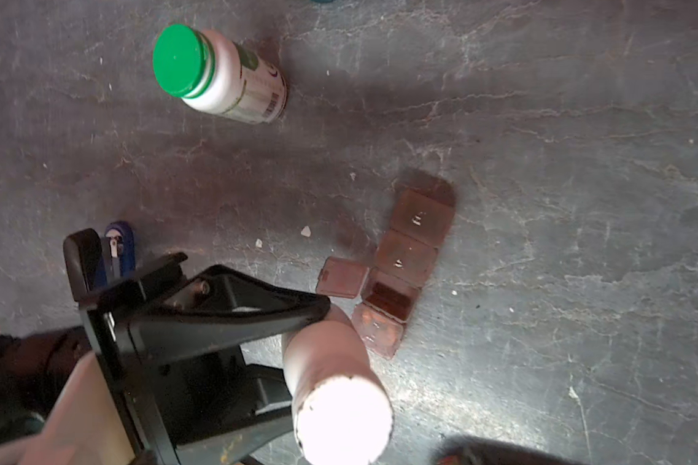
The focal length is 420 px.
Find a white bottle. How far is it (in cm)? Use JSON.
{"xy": [206, 69], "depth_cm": 26.2}
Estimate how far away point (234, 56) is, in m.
0.281
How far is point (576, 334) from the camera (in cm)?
27.2
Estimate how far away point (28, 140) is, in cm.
50.4
